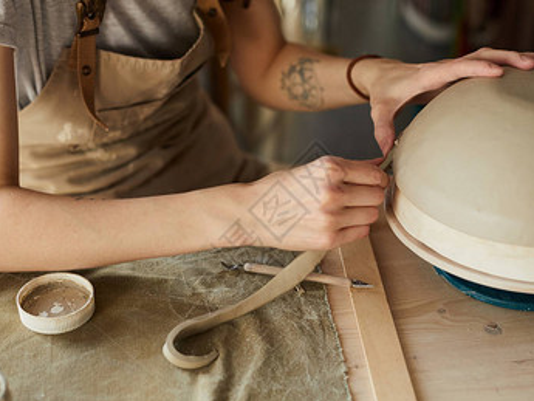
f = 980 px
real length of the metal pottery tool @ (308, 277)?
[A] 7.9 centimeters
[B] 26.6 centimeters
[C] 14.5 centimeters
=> C
